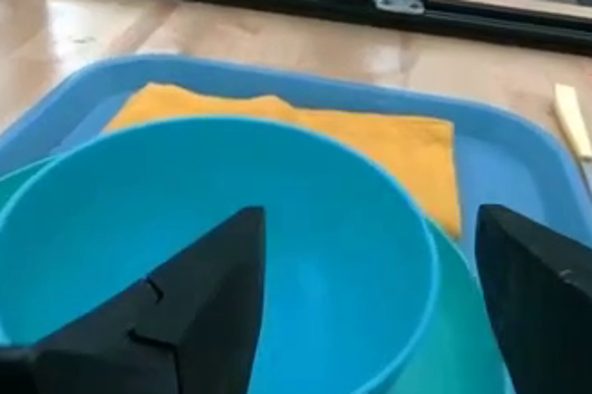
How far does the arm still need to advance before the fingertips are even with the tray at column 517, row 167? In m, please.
Around 0.279 meters to go.
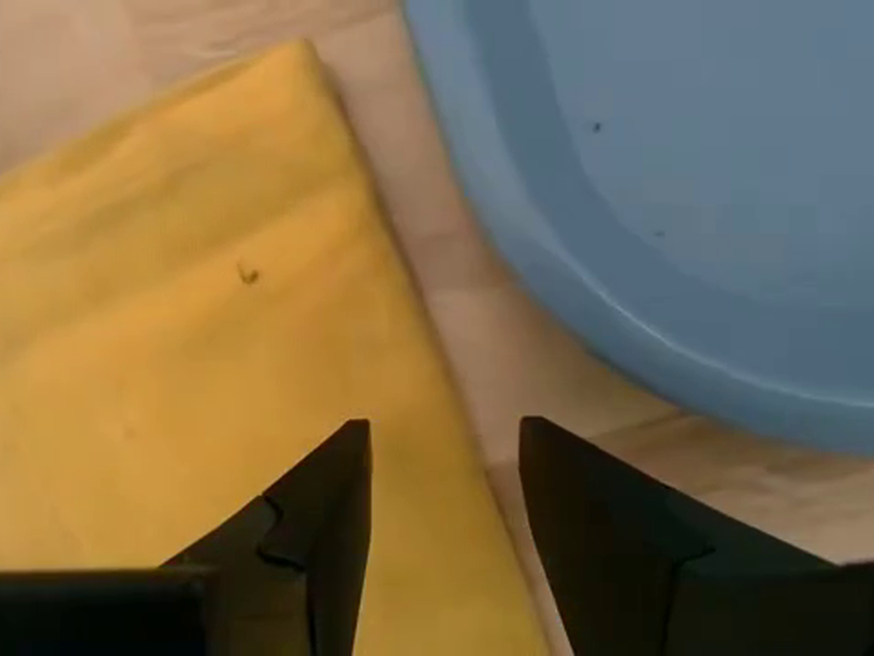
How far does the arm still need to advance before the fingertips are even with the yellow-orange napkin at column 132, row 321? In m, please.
Around 0.022 meters to go.
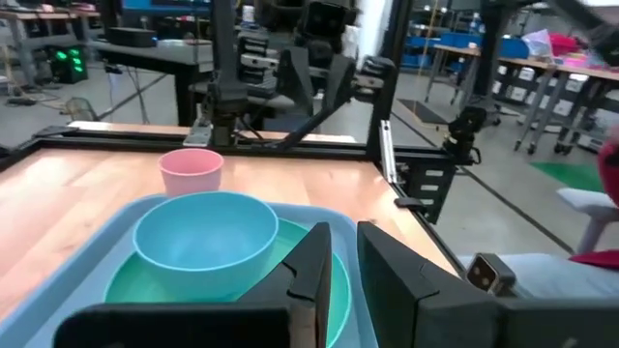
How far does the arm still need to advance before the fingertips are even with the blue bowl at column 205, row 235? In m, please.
Around 0.249 meters to go.
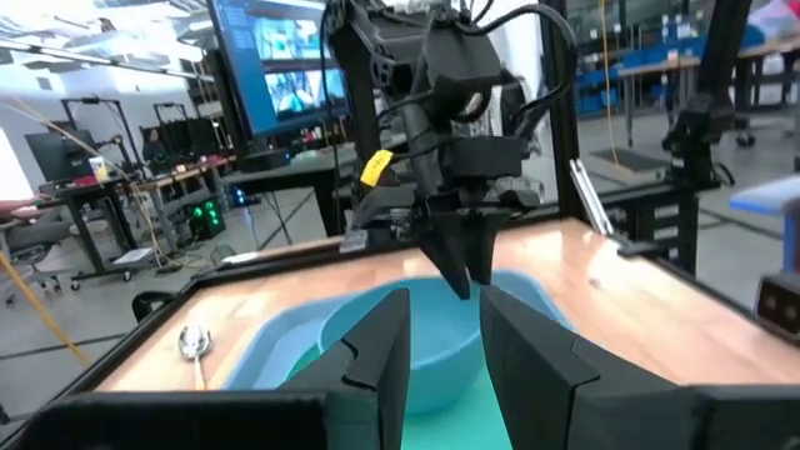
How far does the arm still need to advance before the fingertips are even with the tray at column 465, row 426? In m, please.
Around 0.154 meters to go.
